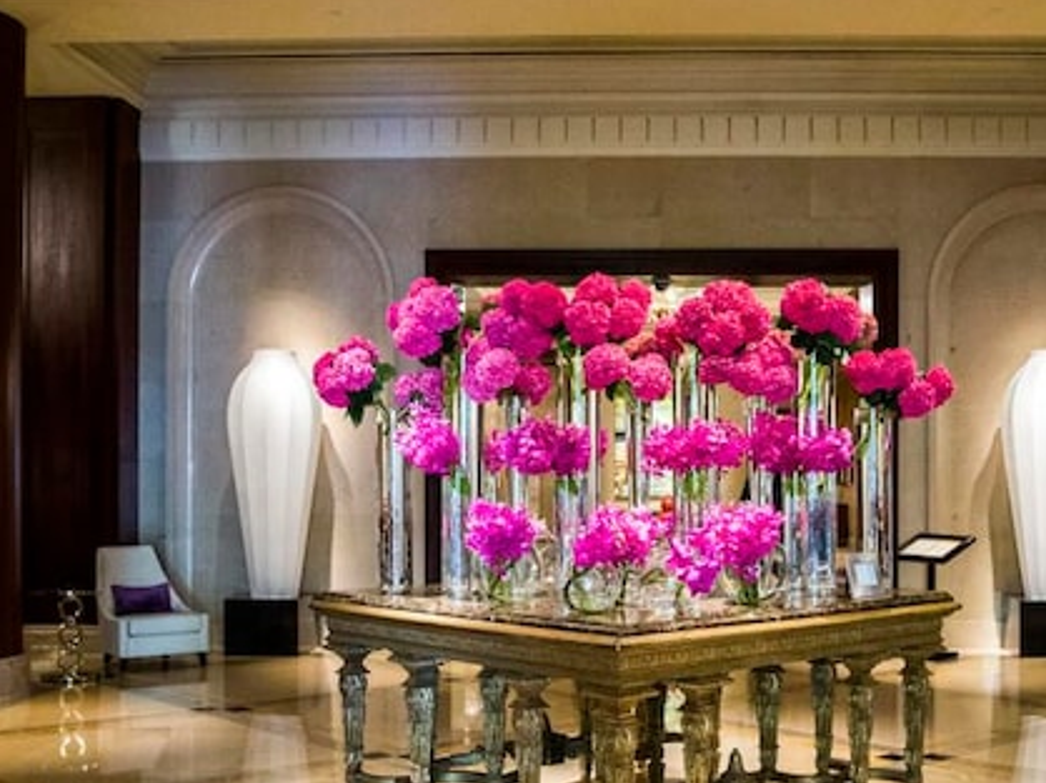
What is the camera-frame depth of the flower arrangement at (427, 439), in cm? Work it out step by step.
Edge pixels: (393, 443), (461, 443)
Real size across the line of sight ~ 22.1 cm
Size in the image = 461 - 393 = 68 px
Focal length ~ 1460 px
Distance from the camera = focal length * real size / size in the image = 1460 * 22.1 / 68 = 474.5 cm
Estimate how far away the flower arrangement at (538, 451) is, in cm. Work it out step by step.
Edge pixels: (487, 446), (592, 450)
Real size across the line of sight ~ 32.6 cm
Size in the image = sqrt((592 - 487)**2 + (450 - 446)**2) = 105 px
Distance from the camera = focal length * real size / size in the image = 1460 * 32.6 / 105 = 453.3 cm
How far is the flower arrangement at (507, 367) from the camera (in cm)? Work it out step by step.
Edge pixels: (462, 375), (552, 375)
Real size across the line of sight ~ 28.0 cm
Size in the image = 552 - 462 = 90 px
Distance from the camera = focal length * real size / size in the image = 1460 * 28.0 / 90 = 454.2 cm
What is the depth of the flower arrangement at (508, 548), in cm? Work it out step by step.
Edge pixels: (499, 502), (499, 597)
Real size across the line of sight ~ 29.9 cm
Size in the image = 597 - 502 = 95 px
Distance from the camera = focal length * real size / size in the image = 1460 * 29.9 / 95 = 459.5 cm
